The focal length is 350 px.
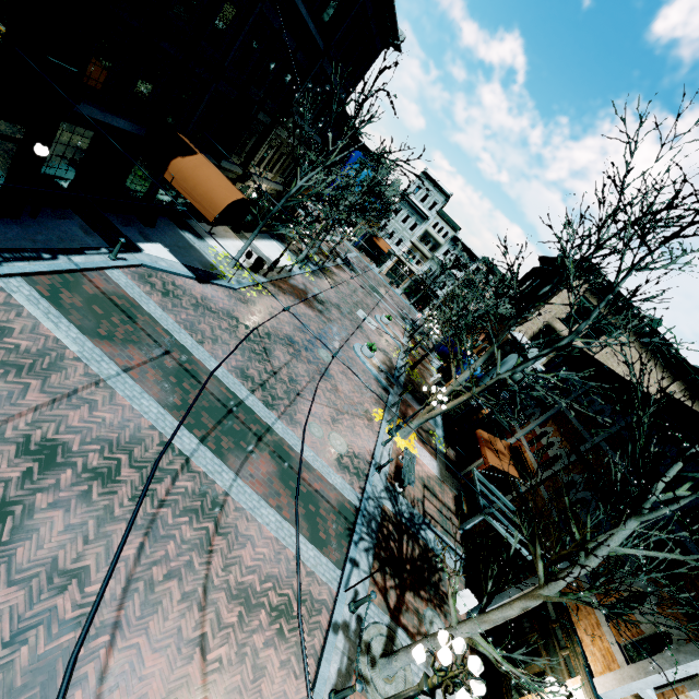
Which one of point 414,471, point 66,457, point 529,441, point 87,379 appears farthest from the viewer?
point 529,441

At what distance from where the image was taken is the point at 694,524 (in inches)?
363

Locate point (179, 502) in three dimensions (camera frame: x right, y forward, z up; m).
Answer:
(-3.90, 8.03, -3.53)

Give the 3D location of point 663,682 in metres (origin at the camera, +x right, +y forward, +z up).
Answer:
(6.71, 7.46, -7.10)

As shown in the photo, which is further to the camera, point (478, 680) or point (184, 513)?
point (184, 513)

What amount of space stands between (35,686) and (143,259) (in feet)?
40.2

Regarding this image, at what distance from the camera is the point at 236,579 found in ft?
25.4

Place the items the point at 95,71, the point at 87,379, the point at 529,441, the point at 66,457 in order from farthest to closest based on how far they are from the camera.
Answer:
1. the point at 529,441
2. the point at 95,71
3. the point at 87,379
4. the point at 66,457

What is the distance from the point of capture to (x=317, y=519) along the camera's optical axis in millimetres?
10562

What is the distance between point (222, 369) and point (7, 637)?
8056mm

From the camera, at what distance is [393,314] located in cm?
3897

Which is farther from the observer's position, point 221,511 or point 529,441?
point 529,441

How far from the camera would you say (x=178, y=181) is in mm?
12328

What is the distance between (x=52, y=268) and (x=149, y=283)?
9.93 feet

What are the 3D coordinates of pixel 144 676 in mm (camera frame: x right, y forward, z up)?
(-3344, 5707, -5341)

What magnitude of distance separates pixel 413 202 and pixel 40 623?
5329 centimetres

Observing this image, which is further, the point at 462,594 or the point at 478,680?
the point at 462,594

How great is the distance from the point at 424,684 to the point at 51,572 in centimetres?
651

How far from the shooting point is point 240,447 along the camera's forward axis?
10.4 meters

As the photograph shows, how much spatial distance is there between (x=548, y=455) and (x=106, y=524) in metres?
16.4

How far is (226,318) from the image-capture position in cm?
1479

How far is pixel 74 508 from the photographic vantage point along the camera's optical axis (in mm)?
6605

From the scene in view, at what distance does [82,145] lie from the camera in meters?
11.0
